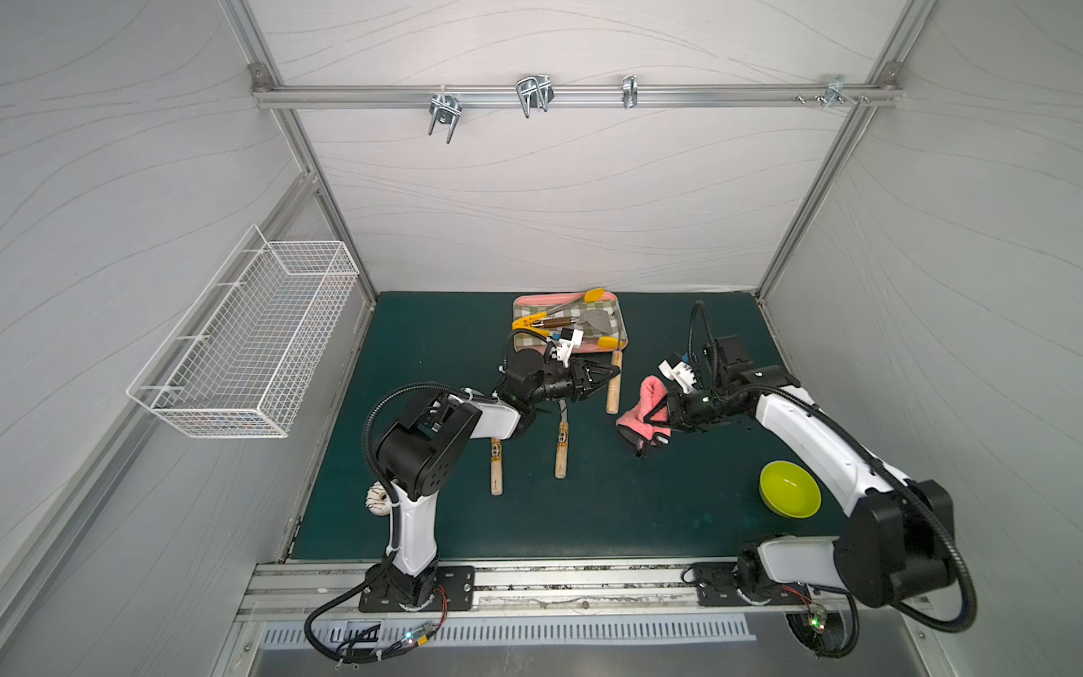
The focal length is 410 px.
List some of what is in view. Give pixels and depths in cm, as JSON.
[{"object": "white wire basket", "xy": [245, 360], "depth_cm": 69.3}]
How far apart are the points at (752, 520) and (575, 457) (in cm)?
37.7
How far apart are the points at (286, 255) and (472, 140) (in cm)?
44.9
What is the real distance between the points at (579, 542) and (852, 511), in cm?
49.5
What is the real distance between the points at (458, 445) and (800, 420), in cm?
44.1
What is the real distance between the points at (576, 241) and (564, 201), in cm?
14.5
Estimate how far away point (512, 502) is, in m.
0.843
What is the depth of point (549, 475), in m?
0.883
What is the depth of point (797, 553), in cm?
57.6
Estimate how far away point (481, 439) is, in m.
0.613
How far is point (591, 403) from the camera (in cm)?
81.7
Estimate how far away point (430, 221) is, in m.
1.082
